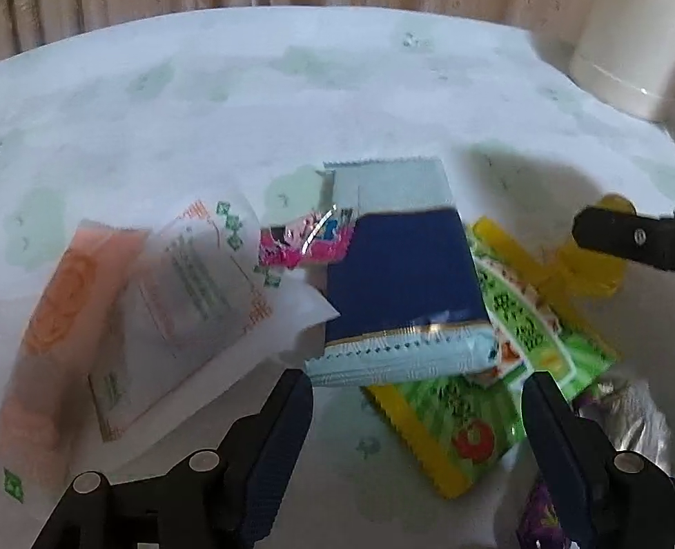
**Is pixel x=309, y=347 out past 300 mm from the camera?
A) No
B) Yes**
A

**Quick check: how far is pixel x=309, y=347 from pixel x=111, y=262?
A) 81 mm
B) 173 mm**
A

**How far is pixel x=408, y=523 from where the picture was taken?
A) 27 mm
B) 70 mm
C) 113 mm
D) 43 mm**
C

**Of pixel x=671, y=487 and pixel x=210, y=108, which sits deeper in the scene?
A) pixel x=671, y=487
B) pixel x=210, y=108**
B

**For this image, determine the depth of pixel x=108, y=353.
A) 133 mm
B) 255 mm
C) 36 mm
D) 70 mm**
A

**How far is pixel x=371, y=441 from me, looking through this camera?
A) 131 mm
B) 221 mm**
A

